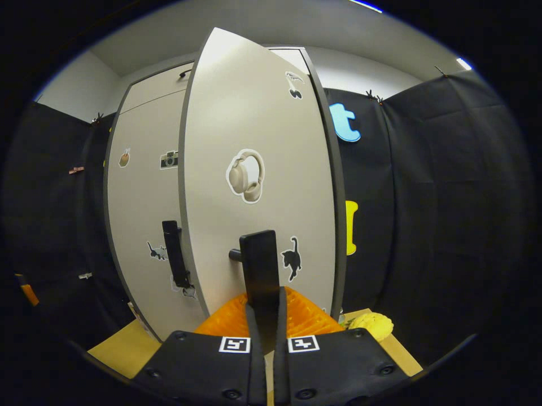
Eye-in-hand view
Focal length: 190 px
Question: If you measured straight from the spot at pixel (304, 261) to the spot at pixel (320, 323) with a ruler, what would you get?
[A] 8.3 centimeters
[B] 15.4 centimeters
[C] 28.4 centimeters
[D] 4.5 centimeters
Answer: A

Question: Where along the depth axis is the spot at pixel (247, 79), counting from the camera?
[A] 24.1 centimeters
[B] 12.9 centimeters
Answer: B

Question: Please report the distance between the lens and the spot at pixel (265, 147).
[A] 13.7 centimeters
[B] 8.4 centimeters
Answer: A

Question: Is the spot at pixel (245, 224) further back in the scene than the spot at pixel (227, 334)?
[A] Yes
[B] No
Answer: A

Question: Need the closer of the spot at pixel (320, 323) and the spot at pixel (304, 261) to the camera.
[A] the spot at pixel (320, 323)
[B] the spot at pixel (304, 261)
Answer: A

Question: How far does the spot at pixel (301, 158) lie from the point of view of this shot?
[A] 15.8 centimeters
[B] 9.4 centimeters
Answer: A

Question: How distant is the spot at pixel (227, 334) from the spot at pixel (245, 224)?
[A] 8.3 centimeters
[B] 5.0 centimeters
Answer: A

